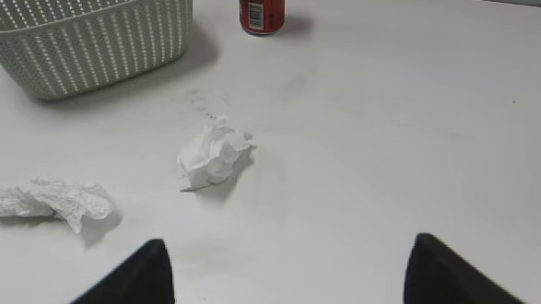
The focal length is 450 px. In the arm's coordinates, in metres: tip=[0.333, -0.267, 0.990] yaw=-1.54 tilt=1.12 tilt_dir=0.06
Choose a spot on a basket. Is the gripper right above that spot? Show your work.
Basket: pixel (93, 44)
Where the gripper would land: below the picture
Gap right in the picture ≈ -0.184 m
Gap up in the picture ≈ 0.310 m
Picture right, in the arm's axes = (cos(yaw), sin(yaw)) = (cos(-1.54), sin(-1.54)) = (0.031, -1.000)
Picture up, in the arm's axes = (-sin(yaw), cos(yaw)) = (1.000, 0.031)
Move = gap right × picture right + gap up × picture up = -0.184 × (0.031, -1.000) + 0.310 × (1.000, 0.031) = (0.304, 0.194) m
New position = tip + move = (0.333, -0.267) + (0.304, 0.194) = (0.637, -0.073) m
Length of the move = √(0.304² + 0.194²) = 0.361 m
Lined up (within 0.02 m)? 0.361 ≥ 0.02, so no
